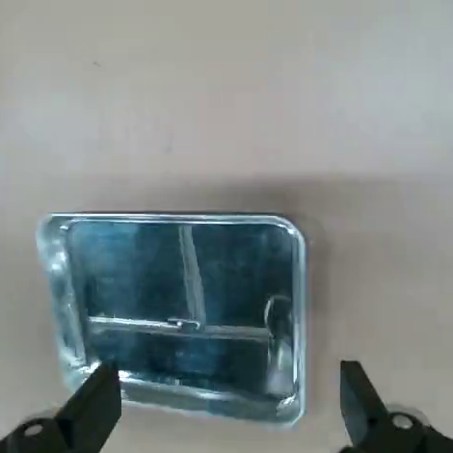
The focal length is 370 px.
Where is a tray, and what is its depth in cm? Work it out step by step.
Location: (174, 312)
Opposite edges: (172, 214), (172, 408)
Span in pixels = 408 - 214 = 194 px
Actual span: about 20.1 cm
Depth = focal length * actual span / span in pixels = 370 * 20.1 / 194 = 38.3 cm
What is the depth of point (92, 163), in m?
0.37
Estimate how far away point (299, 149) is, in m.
0.31
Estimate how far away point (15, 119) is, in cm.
37.4
